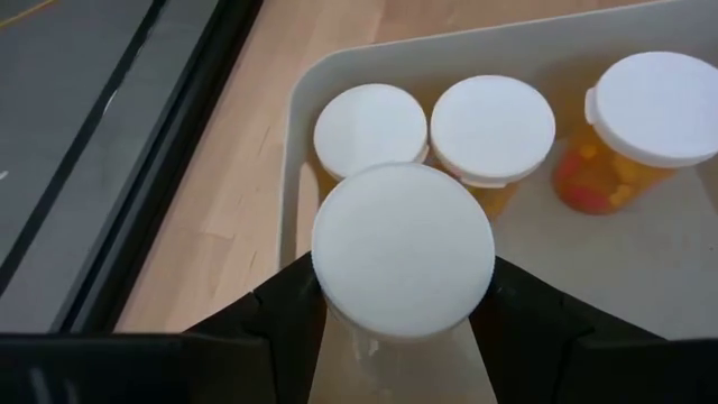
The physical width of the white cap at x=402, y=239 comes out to 1.7 inches.
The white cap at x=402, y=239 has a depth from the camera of 3.5 inches.
